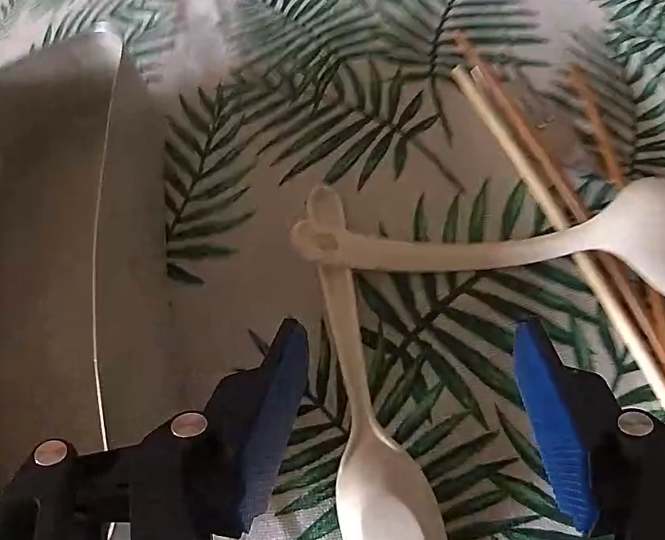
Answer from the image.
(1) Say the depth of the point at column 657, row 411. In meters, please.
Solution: It's about 0.140 meters away.
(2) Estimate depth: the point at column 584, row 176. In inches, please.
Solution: 7.1 inches, roughly.
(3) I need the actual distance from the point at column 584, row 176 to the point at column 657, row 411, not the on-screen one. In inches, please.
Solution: Estimated: 3.9 inches.
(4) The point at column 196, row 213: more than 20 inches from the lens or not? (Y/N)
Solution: N.
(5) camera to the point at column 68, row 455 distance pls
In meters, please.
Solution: It's about 0.076 meters away.
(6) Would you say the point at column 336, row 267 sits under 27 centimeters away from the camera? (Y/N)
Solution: Y.
